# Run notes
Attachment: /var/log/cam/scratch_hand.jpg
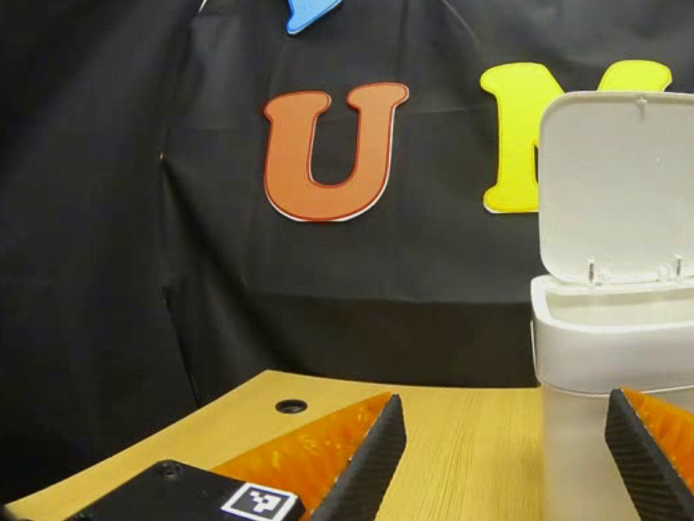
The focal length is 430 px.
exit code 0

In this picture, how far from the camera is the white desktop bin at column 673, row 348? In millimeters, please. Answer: 152
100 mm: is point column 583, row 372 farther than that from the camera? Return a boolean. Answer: True
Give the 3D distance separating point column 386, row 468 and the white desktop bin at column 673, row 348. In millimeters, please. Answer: 145
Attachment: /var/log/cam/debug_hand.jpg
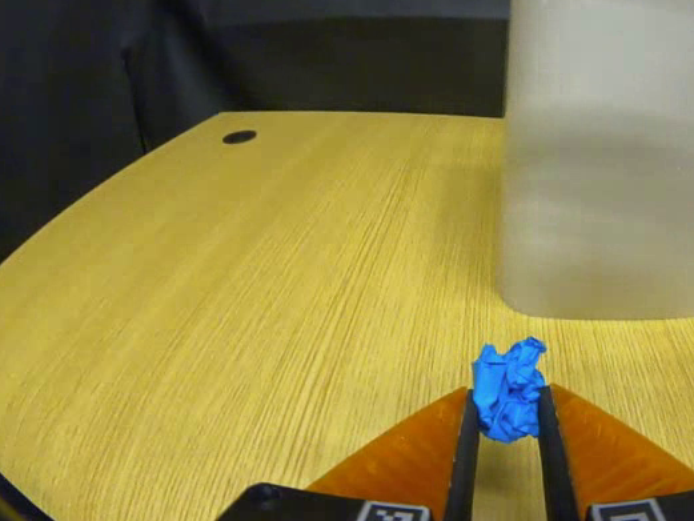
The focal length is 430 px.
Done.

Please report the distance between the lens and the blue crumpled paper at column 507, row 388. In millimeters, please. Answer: 135
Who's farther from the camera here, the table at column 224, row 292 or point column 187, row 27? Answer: point column 187, row 27
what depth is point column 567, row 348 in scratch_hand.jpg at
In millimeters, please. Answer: 181
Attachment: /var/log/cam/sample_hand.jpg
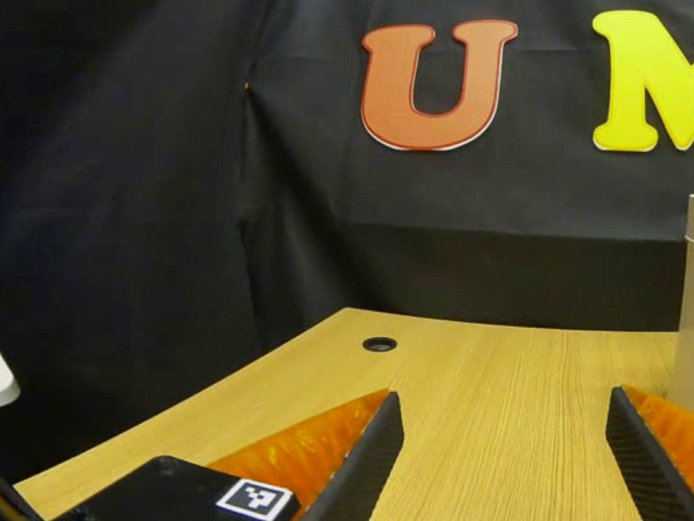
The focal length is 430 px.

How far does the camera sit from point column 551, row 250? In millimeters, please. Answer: 584
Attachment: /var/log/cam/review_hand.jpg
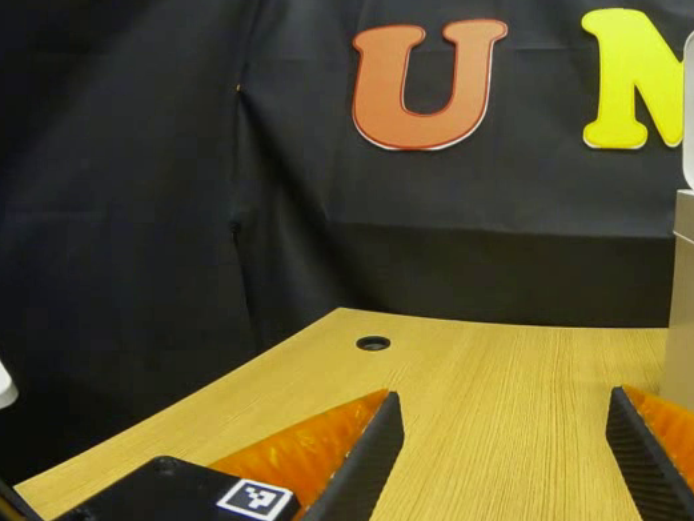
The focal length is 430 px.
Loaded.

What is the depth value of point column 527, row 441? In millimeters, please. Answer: 329
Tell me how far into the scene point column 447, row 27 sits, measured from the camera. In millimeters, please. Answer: 606
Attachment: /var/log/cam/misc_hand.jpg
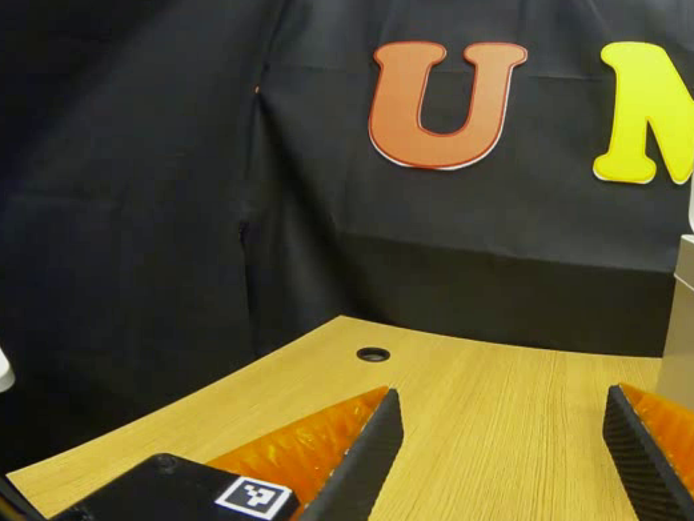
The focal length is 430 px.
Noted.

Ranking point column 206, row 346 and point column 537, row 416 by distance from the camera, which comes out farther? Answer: point column 206, row 346
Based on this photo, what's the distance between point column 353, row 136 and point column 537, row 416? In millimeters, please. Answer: 584
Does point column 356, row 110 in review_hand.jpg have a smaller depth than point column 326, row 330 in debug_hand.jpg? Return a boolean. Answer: False
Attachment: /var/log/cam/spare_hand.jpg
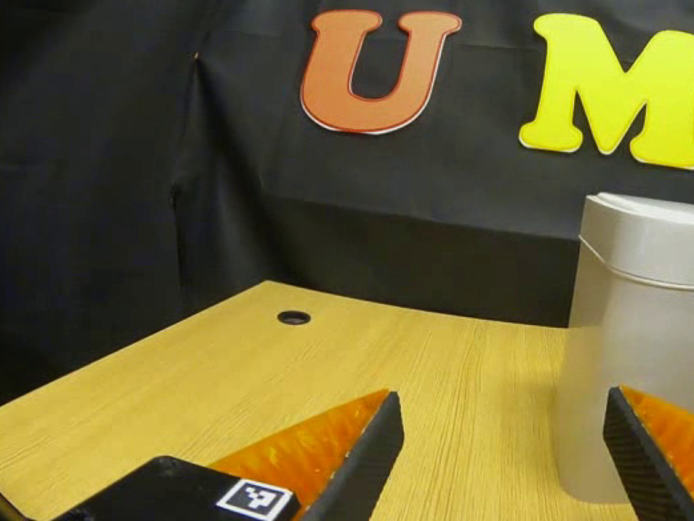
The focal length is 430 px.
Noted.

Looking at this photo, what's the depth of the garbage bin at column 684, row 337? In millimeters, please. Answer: 179
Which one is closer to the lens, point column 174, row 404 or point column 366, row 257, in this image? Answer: point column 174, row 404
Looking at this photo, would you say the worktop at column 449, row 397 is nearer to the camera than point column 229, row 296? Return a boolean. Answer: True
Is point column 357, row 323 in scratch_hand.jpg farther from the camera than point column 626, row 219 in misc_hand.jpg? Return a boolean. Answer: True
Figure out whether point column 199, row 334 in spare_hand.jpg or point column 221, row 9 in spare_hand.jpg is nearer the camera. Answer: point column 199, row 334 in spare_hand.jpg
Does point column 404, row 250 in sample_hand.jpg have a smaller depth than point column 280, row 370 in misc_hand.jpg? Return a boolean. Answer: False
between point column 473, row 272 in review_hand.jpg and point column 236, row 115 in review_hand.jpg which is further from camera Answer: point column 236, row 115 in review_hand.jpg
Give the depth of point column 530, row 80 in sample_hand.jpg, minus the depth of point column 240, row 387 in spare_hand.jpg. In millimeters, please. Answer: 122
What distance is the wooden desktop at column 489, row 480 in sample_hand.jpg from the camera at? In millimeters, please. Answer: 289
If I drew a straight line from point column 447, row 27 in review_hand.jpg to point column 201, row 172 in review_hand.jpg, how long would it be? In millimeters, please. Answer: 524
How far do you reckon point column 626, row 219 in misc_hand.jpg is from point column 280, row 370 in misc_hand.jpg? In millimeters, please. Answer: 560
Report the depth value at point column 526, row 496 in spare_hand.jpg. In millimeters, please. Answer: 271
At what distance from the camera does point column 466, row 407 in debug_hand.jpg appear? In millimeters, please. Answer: 130
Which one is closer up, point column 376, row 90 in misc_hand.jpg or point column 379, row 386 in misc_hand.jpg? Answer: point column 379, row 386 in misc_hand.jpg
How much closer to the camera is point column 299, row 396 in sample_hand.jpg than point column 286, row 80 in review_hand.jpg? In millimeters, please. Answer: 291
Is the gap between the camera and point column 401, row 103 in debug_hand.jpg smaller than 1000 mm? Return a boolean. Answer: True
